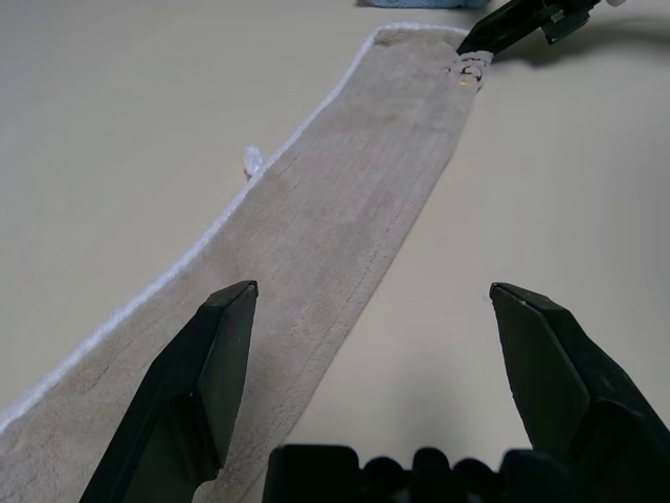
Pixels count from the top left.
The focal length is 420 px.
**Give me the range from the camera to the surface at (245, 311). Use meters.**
0.114 m.

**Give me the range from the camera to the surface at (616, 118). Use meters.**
0.312 m.

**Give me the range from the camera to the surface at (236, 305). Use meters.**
0.106 m.

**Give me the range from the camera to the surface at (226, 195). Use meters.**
0.296 m.

